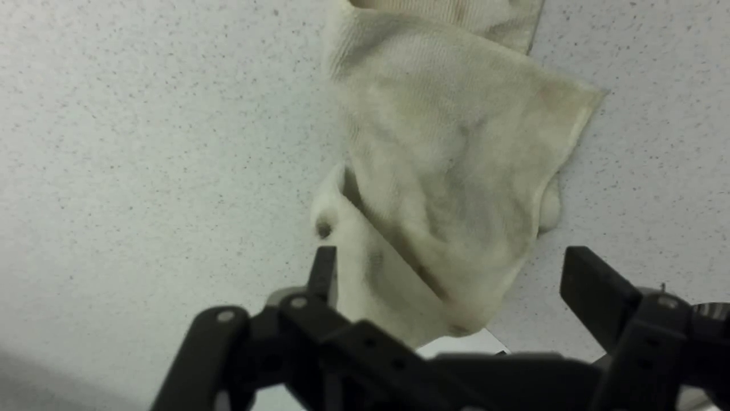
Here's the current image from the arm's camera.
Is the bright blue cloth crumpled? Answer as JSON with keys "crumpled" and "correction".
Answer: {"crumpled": true, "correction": "The cloth is off-white, not bright blue."}
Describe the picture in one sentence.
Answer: A crumpled, stained off-white cloth lies on a pale speckled surface, with a black gripper in front of it at the bottom of the view.
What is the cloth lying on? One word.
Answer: Countertop
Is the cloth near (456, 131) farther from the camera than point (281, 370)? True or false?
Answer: true
